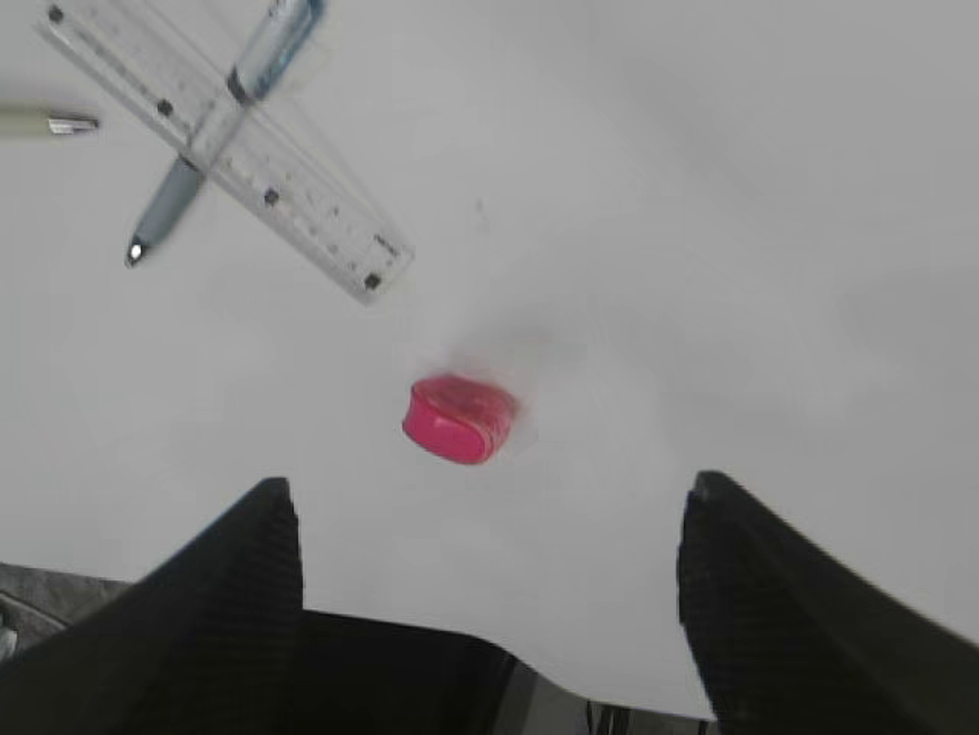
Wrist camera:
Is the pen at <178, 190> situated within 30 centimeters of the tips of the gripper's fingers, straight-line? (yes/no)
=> Yes.
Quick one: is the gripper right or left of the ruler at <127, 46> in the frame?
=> Right.
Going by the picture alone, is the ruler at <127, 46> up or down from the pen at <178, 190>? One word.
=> Up.
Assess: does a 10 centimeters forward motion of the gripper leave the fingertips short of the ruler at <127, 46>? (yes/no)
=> Yes.
